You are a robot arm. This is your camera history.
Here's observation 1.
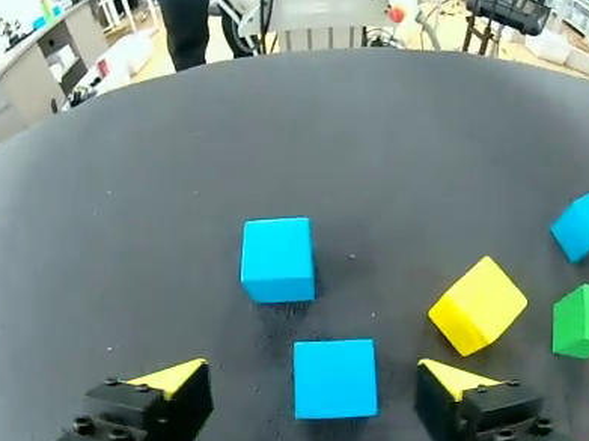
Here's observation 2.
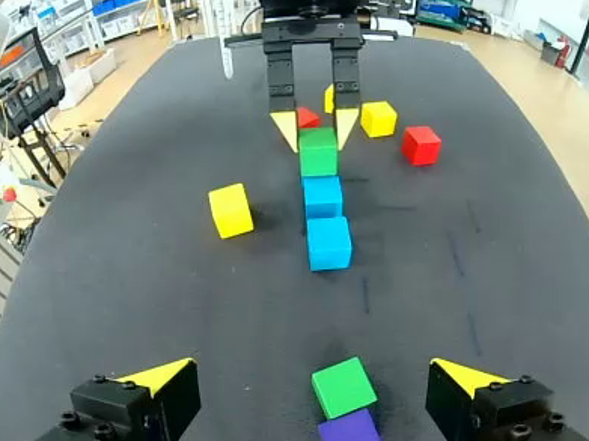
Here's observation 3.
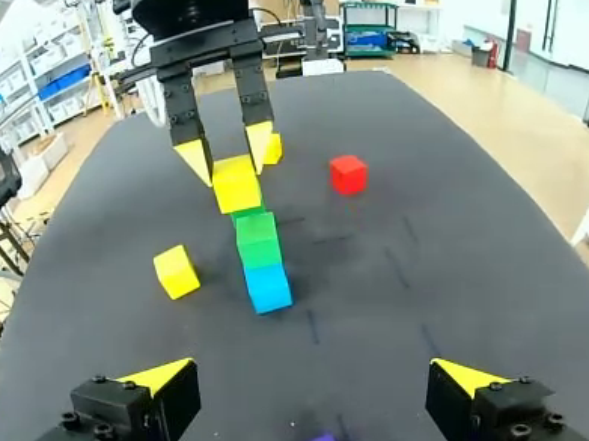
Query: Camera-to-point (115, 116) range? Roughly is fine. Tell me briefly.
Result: It's about 3144 mm away.
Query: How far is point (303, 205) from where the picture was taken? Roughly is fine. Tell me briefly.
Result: Looks like 346 mm.
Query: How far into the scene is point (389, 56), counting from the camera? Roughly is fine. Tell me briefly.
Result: Estimated at 3721 mm.
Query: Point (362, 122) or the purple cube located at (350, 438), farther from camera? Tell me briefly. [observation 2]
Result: That's point (362, 122).
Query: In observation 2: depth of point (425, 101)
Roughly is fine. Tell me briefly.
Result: 410 mm or so.
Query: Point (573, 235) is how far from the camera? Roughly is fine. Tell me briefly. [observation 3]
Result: It's about 1204 mm away.
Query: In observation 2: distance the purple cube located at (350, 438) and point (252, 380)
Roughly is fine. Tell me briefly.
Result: Around 81 mm.
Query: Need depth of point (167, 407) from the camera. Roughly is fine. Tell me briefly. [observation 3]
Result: The camera is 77 mm from point (167, 407).
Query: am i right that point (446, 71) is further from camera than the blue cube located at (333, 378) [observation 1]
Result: yep
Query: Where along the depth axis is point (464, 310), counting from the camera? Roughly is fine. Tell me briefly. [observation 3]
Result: I'd estimate 225 mm.
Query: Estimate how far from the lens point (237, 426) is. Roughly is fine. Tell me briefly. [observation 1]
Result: That's 122 mm.
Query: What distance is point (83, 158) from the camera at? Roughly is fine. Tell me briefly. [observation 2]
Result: The camera is 380 mm from point (83, 158).
